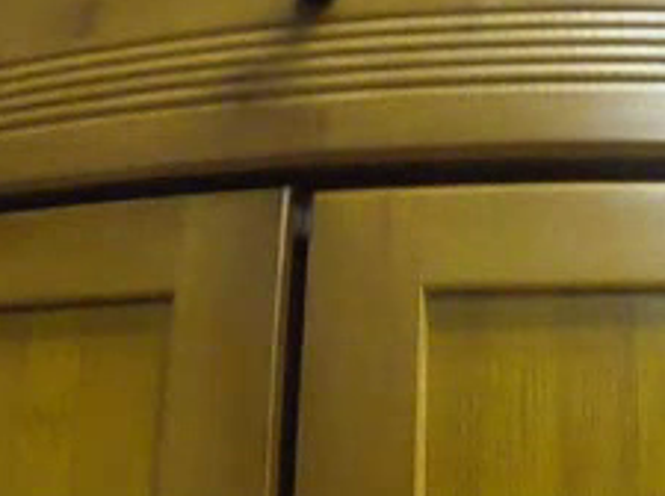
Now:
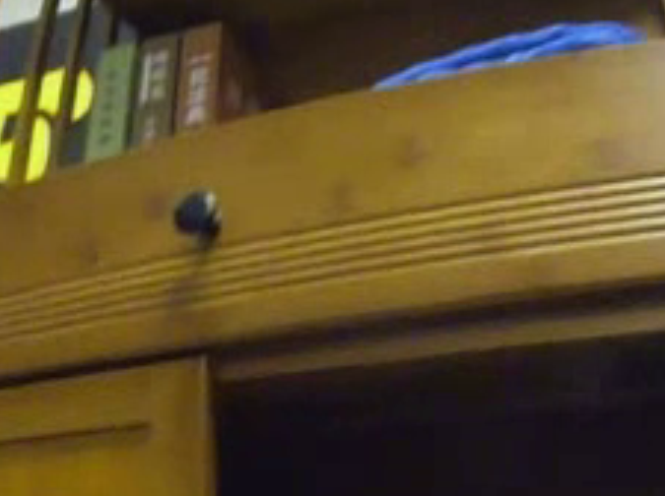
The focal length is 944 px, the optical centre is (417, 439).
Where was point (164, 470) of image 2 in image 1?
[186, 360]
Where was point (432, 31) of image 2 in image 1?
out of view
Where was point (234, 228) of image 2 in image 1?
out of view
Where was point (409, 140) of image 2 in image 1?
out of view
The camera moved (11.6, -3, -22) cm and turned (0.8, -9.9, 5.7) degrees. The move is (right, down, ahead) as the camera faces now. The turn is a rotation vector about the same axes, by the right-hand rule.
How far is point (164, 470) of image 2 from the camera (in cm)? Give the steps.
Same point in image 1: (186, 360)
Lens distortion: too large to triangulate
Estimated depth ≈ 49.2 cm
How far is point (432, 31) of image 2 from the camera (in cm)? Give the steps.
Same point in image 1: out of view, so can't triangulate
Estimated depth ≈ 91.8 cm
